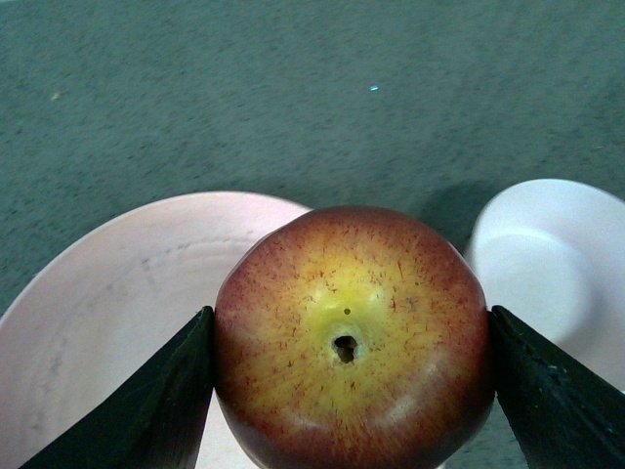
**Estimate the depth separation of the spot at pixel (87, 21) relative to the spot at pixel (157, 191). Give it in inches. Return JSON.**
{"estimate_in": 2.7}

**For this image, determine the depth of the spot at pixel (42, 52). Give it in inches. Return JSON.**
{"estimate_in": 12.0}

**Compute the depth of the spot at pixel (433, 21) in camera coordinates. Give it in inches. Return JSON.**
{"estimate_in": 14.0}

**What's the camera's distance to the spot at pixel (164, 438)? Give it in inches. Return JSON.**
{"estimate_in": 2.8}

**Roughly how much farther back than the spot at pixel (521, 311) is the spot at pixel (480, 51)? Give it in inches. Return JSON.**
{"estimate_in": 4.3}

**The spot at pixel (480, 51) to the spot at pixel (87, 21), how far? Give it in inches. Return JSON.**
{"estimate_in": 13.3}

